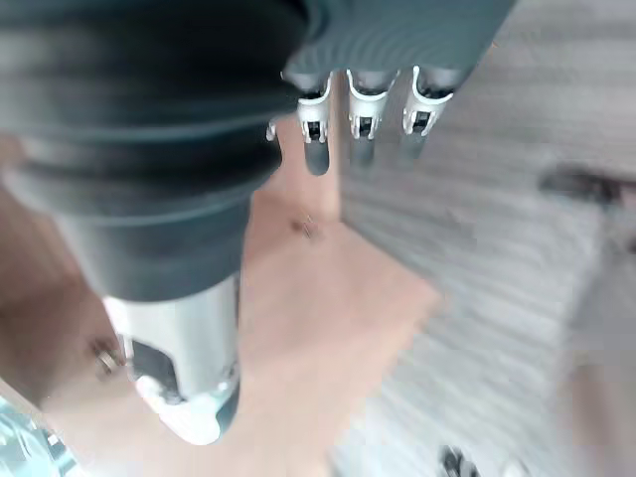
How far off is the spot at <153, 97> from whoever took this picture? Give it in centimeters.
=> 8.3 cm
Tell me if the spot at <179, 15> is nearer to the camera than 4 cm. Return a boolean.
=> false
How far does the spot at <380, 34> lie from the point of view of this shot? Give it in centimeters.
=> 11.4 cm
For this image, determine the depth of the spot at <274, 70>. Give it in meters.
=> 0.098 m
